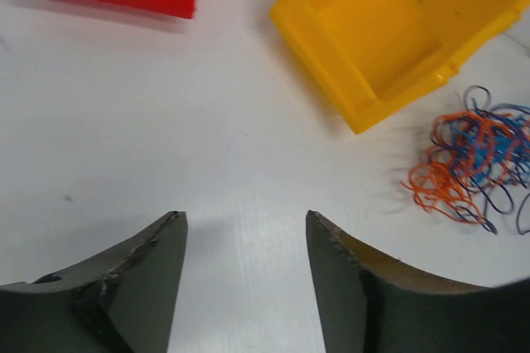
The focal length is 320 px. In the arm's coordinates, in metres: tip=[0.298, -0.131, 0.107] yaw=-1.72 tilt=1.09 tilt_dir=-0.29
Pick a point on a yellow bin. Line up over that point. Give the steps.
Yellow bin: pixel (381, 49)
Where the gripper would land: (209, 227)
Gap right in the image ≈ 0.159 m
Gap up in the image ≈ 0.168 m
Image right, in the arm's axes = (cos(yaw), sin(yaw)) = (cos(-1.72), sin(-1.72)) = (-0.149, -0.989)
Image up, in the arm's axes = (-sin(yaw), cos(yaw)) = (0.989, -0.149)
Move = gap right × image right + gap up × image up = 0.159 × (-0.149, -0.989) + 0.168 × (0.989, -0.149) = (0.142, -0.182) m
Goal = tip + move = (0.298, -0.131) + (0.142, -0.182) = (0.440, -0.313) m
Length of the move = √(0.142² + (-0.182)²) = 0.231 m
Lined up before the move (within 0.02 m)? 0.231 ≥ 0.02, so no
